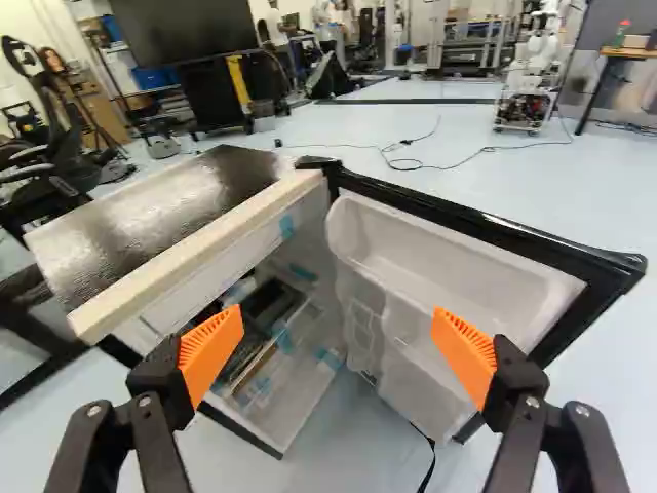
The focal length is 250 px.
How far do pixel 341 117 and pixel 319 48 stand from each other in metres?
2.179

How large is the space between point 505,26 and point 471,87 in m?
1.427

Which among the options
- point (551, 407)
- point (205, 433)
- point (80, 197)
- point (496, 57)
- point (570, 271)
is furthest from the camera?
point (496, 57)

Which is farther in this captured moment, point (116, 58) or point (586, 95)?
point (116, 58)

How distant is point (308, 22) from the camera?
5.169 meters

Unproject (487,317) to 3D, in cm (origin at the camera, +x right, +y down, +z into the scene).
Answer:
(24.4, 10.0, 40.1)

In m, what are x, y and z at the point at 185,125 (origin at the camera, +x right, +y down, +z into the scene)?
(-2.566, -2.199, 4.052)

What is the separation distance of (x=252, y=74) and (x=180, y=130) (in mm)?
1537

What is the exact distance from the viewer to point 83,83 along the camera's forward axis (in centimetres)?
323.0

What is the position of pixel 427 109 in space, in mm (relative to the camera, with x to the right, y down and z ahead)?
(1310, -2178, 3584)

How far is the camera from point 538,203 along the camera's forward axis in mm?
1659

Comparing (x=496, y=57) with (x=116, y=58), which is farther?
(x=496, y=57)

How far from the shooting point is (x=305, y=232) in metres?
0.661

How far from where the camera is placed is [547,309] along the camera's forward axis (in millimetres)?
290

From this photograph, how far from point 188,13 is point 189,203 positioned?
4.036 metres

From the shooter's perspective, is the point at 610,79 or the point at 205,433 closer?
the point at 205,433

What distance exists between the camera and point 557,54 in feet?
7.238

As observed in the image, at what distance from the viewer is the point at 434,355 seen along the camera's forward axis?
524mm

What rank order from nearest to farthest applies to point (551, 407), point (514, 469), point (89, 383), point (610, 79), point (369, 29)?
point (514, 469)
point (551, 407)
point (89, 383)
point (610, 79)
point (369, 29)

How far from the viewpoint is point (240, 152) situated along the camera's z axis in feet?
2.015

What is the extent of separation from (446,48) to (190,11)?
4685 millimetres

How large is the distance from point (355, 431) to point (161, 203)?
33.99 inches

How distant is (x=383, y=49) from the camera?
6.548 metres
